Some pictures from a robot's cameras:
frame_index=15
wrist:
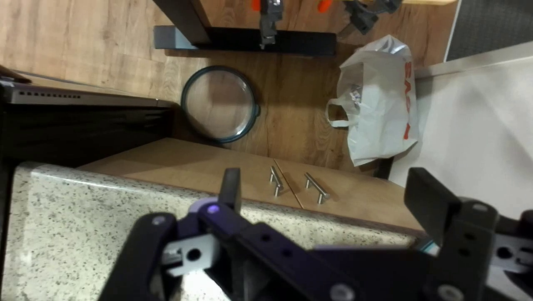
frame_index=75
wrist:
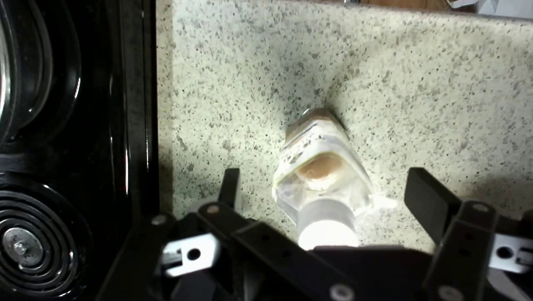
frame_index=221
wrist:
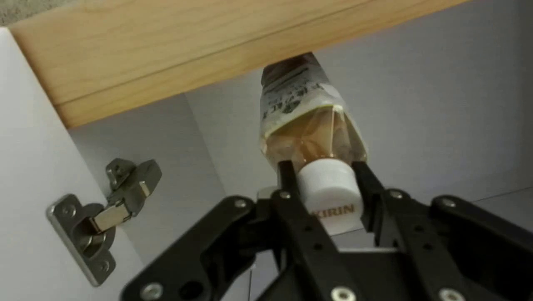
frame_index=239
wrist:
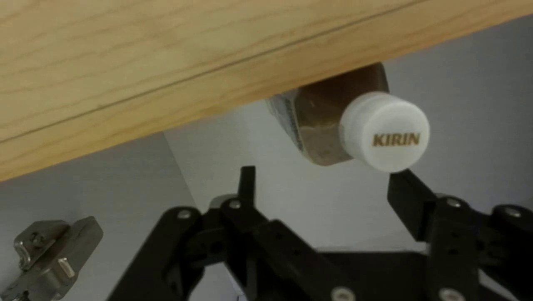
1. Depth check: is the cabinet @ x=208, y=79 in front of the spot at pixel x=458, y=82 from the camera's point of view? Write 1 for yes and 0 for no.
1
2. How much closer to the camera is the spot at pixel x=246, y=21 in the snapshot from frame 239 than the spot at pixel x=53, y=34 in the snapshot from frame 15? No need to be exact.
1106mm.
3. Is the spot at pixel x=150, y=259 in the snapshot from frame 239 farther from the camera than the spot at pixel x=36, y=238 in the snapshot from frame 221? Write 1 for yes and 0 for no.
0
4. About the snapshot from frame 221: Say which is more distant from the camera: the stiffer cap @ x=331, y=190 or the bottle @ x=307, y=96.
The bottle.
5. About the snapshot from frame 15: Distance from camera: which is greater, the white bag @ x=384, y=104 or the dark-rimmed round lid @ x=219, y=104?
The dark-rimmed round lid.
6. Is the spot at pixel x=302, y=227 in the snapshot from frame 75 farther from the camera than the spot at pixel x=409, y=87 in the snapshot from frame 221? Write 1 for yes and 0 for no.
0
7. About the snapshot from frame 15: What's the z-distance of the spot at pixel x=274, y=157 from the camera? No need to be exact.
Approx. 1314mm.
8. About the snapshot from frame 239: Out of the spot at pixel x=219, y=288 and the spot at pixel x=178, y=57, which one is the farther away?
The spot at pixel x=219, y=288.
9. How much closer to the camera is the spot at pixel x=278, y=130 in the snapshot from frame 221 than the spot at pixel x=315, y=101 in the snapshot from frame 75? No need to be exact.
166mm.
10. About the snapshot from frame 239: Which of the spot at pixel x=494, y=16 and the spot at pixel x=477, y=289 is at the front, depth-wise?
The spot at pixel x=477, y=289.
